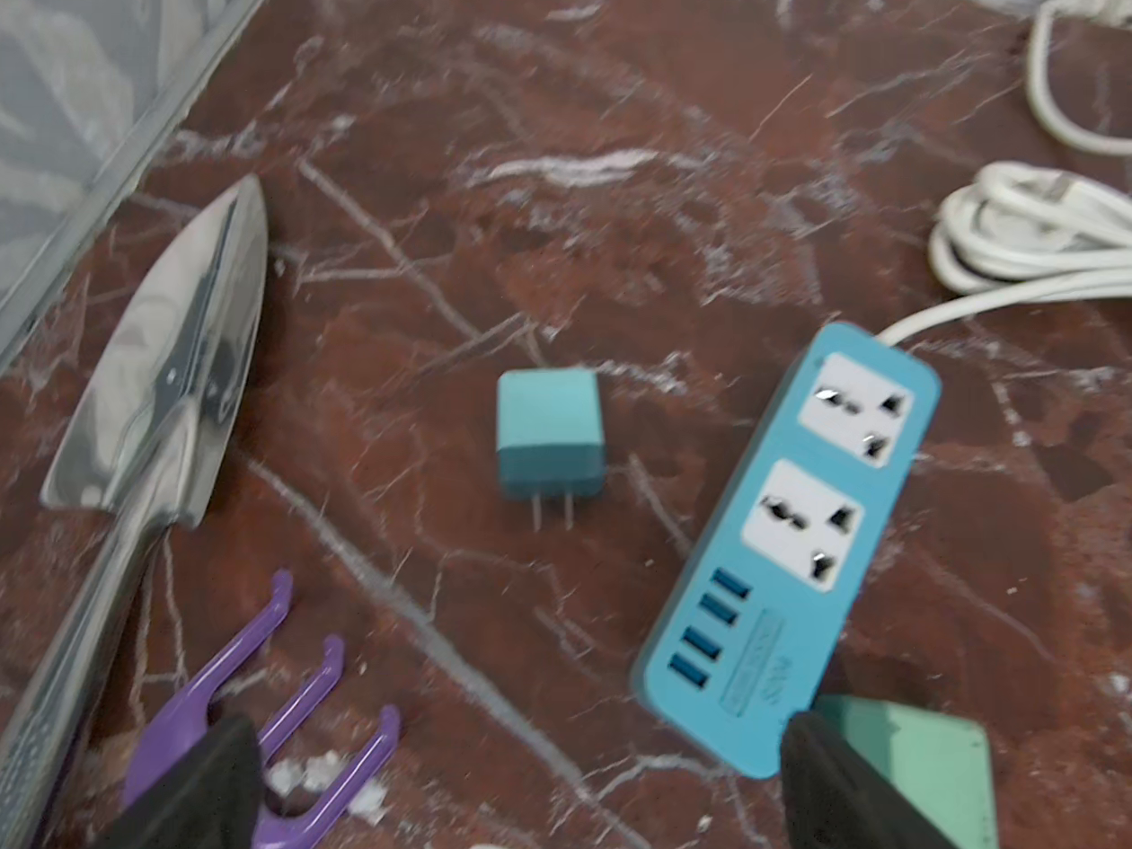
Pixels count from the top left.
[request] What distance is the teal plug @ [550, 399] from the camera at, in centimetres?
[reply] About 24.2 cm from the camera.
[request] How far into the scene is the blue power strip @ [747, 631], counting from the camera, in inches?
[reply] Close to 8.0 in.
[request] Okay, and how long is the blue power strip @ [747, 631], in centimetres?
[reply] Around 15.8 cm long.
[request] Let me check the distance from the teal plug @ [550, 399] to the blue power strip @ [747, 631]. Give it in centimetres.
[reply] 10.5 cm or so.
